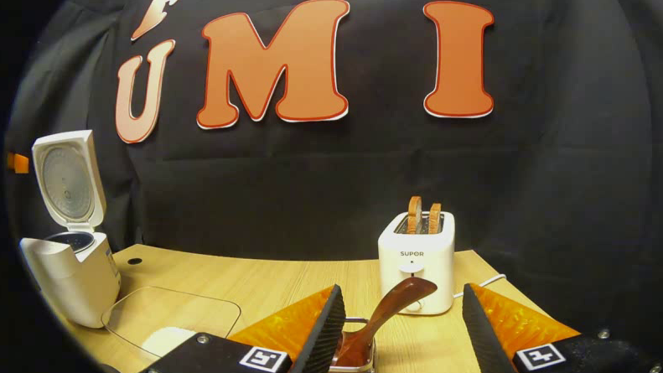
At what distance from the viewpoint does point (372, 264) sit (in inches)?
24.79

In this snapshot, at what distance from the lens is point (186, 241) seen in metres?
0.674

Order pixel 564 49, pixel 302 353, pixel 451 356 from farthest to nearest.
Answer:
pixel 564 49 > pixel 451 356 > pixel 302 353

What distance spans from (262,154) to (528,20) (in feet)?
2.479

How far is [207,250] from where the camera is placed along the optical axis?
687 millimetres

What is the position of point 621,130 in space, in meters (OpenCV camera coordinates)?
(0.605, -0.130, 0.304)

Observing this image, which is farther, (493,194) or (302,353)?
(493,194)

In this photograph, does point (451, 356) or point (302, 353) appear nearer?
point (302, 353)

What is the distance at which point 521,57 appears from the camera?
1.451 ft

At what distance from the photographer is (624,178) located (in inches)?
11.99

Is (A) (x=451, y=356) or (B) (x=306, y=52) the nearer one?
(A) (x=451, y=356)

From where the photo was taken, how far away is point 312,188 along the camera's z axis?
0.610 meters

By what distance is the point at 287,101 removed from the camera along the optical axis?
1.824 ft

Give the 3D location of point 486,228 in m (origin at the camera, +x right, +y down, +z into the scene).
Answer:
(0.384, 0.128, 0.589)

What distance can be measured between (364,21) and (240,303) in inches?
28.28

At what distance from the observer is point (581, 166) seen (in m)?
0.411

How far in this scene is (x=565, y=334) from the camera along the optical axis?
0.195 ft

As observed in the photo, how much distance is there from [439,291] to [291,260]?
0.409 metres

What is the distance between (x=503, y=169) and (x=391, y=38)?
1.419ft

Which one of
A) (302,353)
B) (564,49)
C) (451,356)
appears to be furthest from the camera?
(564,49)

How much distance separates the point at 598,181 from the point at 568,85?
27.8 centimetres

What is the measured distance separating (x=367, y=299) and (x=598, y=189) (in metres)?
0.572

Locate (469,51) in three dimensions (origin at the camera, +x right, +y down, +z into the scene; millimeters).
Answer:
(286, -339, 461)
